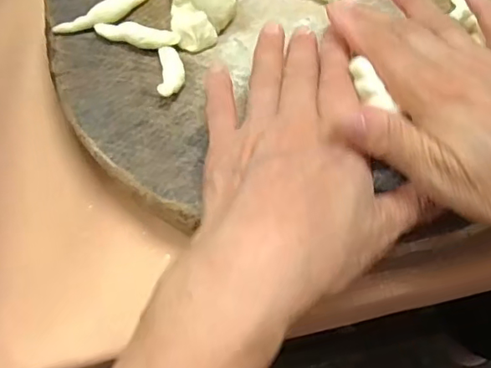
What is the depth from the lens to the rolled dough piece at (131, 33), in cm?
31.7
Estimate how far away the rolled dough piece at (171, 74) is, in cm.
30.6
